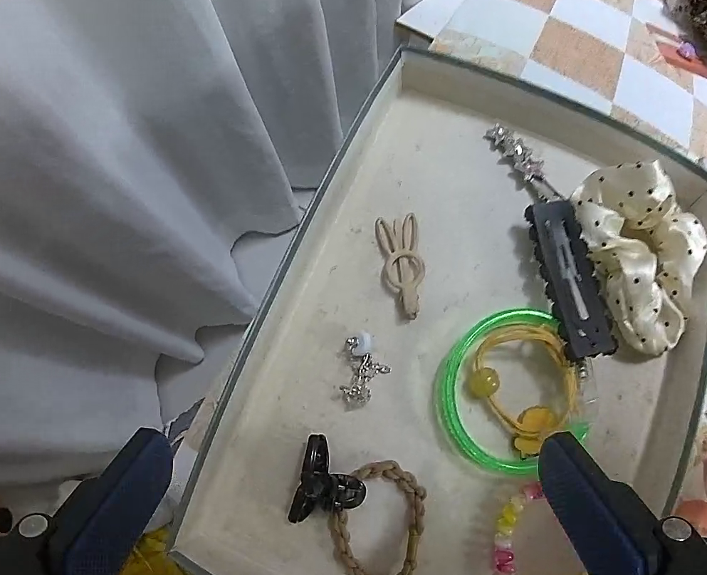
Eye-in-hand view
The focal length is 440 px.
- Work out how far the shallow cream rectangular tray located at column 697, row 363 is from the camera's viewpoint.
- 17.0 centimeters
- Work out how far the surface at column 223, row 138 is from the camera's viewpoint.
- 54.2 centimeters
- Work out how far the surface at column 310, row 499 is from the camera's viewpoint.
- 18.0 centimeters
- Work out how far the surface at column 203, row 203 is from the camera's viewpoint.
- 65.4 centimeters
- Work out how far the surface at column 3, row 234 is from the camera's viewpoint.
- 30.0 centimeters
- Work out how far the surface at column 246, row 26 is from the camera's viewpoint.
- 43.7 centimeters
